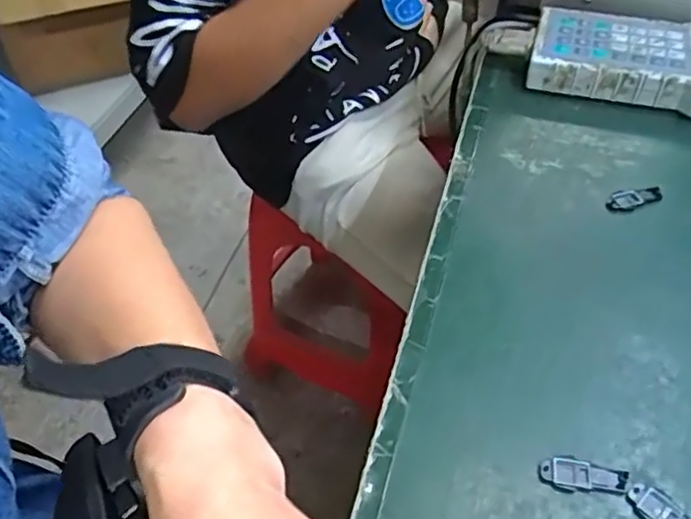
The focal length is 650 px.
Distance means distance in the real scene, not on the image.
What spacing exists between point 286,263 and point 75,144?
3.342ft

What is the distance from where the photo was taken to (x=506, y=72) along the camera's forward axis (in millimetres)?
541

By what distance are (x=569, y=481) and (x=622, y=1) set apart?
0.502m

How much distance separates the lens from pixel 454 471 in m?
0.314

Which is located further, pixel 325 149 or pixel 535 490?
pixel 325 149

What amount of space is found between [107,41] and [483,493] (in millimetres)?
1222

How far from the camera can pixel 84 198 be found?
31.7 centimetres

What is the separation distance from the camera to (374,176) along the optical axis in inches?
28.09

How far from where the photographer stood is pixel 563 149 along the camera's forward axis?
1.549ft

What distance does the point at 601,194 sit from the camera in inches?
17.39

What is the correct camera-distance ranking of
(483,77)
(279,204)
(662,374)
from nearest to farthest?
(662,374), (483,77), (279,204)

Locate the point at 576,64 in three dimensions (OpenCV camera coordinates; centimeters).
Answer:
(18.0, -15.2, 50.1)

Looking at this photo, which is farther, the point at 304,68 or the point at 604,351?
the point at 304,68

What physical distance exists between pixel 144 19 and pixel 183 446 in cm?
49.6

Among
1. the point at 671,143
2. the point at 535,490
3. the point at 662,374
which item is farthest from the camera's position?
the point at 671,143

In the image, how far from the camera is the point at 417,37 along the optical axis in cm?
76.6

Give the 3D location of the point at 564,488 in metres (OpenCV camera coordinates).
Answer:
(0.104, 0.109, 0.304)

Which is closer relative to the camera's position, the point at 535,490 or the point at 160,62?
the point at 535,490

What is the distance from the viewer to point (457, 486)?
30.9 centimetres

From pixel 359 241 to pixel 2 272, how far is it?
455mm

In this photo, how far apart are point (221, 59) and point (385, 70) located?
0.216m

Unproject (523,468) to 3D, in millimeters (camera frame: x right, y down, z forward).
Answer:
(87, 102, 312)

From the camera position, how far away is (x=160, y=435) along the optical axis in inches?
8.66
